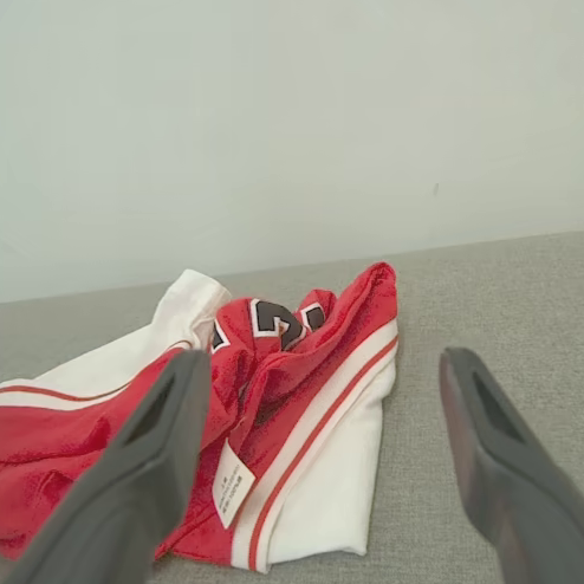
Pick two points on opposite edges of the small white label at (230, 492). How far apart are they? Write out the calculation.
True size ≈ 2.8 cm
Opposite edges: (222, 525), (239, 459)
Size in pixels = √((239 - 222)² + (525 - 459)²) = 68 px
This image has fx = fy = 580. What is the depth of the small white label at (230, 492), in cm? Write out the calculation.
Distance from the camera = focal length × true size / size in pixels = 580 × 2.8 / 68 = 23.9 cm
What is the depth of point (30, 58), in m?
0.605
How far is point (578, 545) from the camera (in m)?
0.068
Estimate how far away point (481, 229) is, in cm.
61.5
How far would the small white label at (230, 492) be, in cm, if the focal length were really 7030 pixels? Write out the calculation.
Distance from the camera = focal length × true size / size in pixels = 7030 × 2.8 / 68 = 289.5 cm
